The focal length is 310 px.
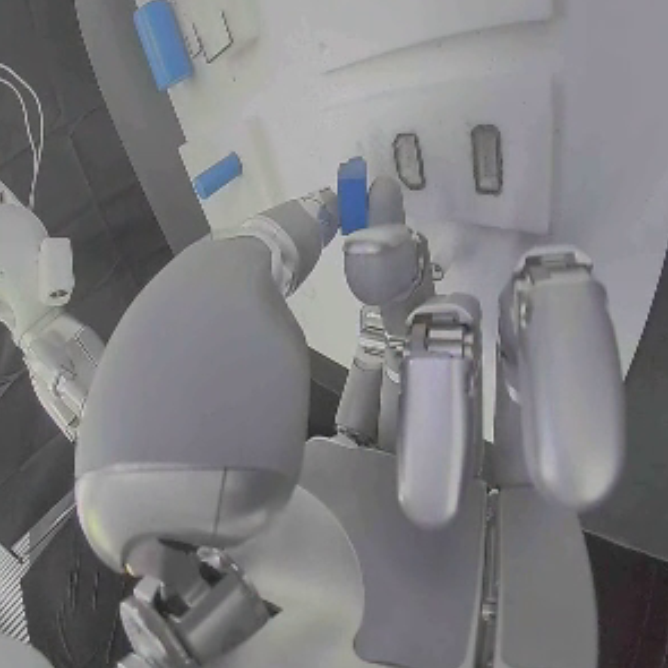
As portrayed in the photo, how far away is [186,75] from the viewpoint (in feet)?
0.655

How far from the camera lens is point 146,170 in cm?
46.8

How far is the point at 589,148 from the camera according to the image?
80 millimetres

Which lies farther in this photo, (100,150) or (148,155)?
(100,150)

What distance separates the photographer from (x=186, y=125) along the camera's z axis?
262 mm

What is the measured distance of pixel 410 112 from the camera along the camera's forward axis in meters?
0.114

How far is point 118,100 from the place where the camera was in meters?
0.386

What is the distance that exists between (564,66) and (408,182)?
0.079m

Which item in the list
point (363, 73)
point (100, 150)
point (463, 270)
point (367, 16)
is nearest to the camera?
point (367, 16)

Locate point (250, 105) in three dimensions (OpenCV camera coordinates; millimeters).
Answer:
(-59, -126, 184)

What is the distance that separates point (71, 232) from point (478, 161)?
3.763ft

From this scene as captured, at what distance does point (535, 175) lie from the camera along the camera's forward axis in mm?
95

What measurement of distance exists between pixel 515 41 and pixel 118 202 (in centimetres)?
118.1

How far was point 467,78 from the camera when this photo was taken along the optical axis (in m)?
0.092

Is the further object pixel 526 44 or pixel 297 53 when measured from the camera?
pixel 297 53

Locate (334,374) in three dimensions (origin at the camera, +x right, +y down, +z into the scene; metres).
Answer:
(0.000, 0.038, 0.359)

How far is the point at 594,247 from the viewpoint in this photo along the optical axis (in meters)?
0.099

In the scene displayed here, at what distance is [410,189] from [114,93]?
21.86 inches

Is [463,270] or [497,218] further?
[463,270]

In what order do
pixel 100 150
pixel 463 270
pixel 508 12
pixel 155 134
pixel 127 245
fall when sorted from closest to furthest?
pixel 508 12
pixel 463 270
pixel 155 134
pixel 100 150
pixel 127 245

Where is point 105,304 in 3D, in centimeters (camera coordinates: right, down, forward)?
(-84.0, -5.7, 95.0)

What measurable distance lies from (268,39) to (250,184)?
0.096 metres

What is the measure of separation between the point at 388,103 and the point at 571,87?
3.00 inches
